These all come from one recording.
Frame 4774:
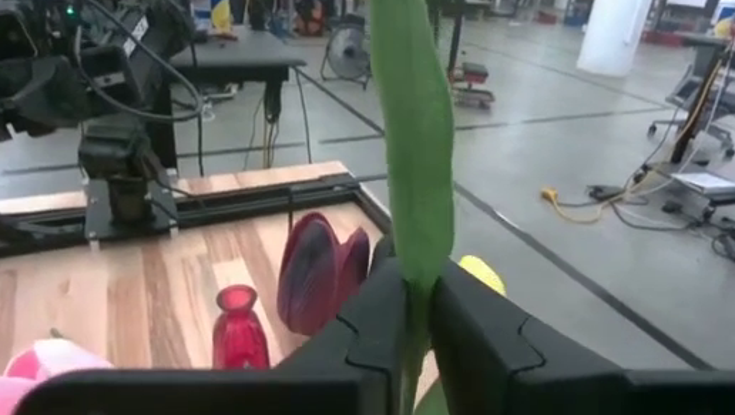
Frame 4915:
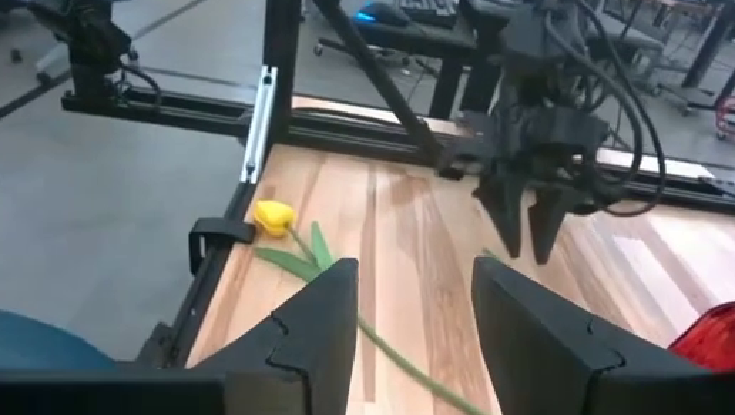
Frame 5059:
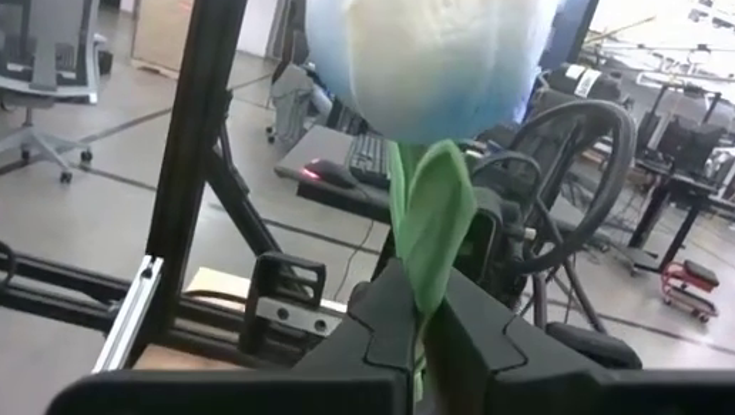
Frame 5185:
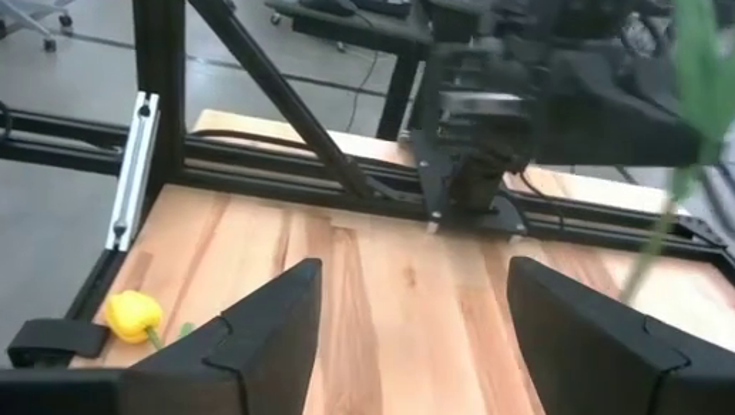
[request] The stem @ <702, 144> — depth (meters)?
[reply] Around 0.18m.
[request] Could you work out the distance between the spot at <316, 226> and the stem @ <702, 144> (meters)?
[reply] Around 0.38m.
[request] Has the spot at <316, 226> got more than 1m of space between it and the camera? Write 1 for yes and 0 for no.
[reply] 0
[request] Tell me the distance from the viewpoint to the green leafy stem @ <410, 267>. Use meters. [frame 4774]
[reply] Around 0.10m.
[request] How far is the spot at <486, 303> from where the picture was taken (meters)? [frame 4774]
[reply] Around 0.08m.
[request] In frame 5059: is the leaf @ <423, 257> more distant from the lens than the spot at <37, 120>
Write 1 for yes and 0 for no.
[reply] 0
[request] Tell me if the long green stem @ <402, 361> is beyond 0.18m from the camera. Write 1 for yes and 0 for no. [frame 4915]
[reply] 1
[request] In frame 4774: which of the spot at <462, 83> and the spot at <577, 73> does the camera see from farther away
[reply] The spot at <577, 73>.
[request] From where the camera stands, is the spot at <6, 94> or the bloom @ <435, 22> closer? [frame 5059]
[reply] The bloom @ <435, 22>.
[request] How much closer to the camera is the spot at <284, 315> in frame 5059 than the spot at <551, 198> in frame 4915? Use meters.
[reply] 0.20m.
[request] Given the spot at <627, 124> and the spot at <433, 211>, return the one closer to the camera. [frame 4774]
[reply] The spot at <433, 211>.
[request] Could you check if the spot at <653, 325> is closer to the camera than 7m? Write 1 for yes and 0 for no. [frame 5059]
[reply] 1
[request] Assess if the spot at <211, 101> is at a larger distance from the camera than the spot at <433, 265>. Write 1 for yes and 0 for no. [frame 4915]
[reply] 1
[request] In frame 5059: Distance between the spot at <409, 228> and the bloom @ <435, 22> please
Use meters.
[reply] Around 0.04m.
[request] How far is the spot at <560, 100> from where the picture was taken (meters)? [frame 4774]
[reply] Around 4.78m.
